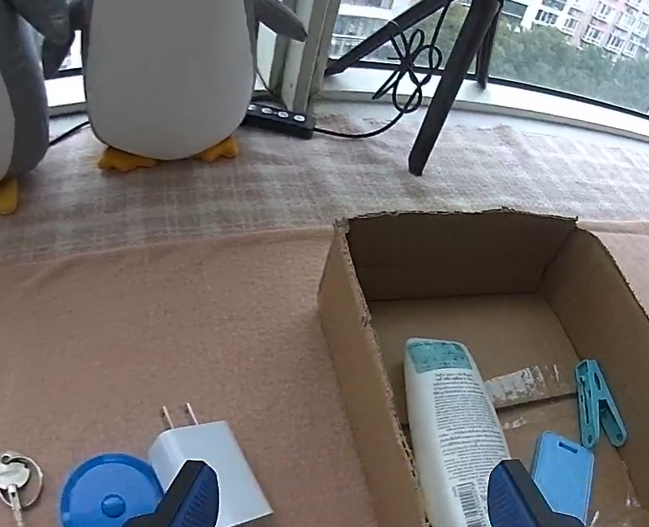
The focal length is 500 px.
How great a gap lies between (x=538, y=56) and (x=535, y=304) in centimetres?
36.5

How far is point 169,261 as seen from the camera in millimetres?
280

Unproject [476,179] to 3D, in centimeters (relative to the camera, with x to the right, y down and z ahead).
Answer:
(12.7, -7.4, 40.7)

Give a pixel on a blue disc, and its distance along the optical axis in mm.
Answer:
(105, 505), 171 mm

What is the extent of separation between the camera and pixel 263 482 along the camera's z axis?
20.3 centimetres

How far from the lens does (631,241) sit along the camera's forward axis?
1.307ft

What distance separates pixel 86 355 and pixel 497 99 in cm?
47.1

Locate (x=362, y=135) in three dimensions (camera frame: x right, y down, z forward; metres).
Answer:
(0.030, -0.106, 0.404)

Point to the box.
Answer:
(364, 367)

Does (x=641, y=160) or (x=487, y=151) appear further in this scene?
(x=641, y=160)

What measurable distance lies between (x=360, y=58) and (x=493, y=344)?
0.281m

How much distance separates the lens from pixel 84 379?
22.0 cm

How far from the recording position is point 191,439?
184 millimetres

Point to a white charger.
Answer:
[222,477]

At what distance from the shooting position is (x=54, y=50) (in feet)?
0.907

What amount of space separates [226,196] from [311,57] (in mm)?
145

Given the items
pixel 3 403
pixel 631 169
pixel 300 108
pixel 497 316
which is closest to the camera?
pixel 3 403

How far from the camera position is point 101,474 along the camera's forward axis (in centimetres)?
17.9

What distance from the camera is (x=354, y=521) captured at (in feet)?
0.644

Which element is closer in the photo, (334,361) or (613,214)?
(334,361)

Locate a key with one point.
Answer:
(13,478)
